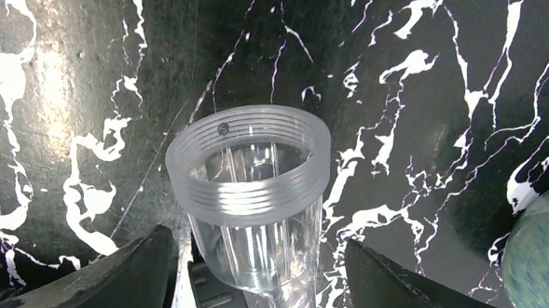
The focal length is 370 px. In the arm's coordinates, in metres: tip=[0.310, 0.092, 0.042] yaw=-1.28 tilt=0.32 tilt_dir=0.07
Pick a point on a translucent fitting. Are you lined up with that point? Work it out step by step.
Translucent fitting: pixel (250, 230)
Going straight down, the gripper lands at: (254, 242)
Offset right in the image: about -0.003 m
Offset up in the image: about 0.023 m
Image right, in the arm's axes = (cos(yaw), sin(yaw)) = (cos(-1.28), sin(-1.28)) = (0.287, -0.958)
Image up, in the arm's axes = (-sin(yaw), cos(yaw)) = (0.958, 0.287)
Move = offset right * image right + offset up * image up = -0.003 * (0.287, -0.958) + 0.023 * (0.958, 0.287) = (0.021, 0.009) m
Target = tip + move = (0.310, 0.092) + (0.021, 0.009) = (0.331, 0.101) m
Distance to move = sqrt(0.021^2 + 0.009^2) = 0.023 m
Lined up (within 0.02 m)? 0.023 >= 0.02, so no
